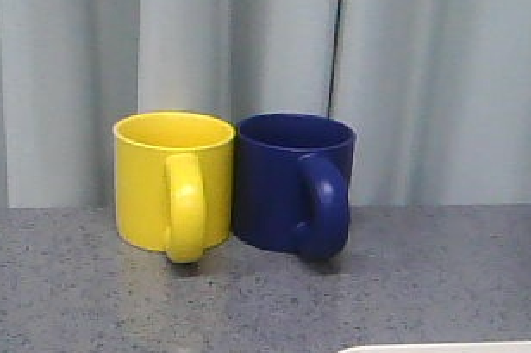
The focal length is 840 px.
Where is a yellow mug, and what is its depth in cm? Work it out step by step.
Pixel: (174, 154)
Edge pixels: (116, 187), (230, 187)
Apparent size = 230 − 116 = 114 px
Real size ≈ 8.2 cm
Distance = focal length × real size / apparent size = 840 × 8.2 / 114 = 60.4 cm
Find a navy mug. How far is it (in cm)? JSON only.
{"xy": [293, 157], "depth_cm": 57.9}
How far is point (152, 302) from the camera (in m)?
0.55
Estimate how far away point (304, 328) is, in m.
0.52
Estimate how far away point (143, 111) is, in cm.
65.4
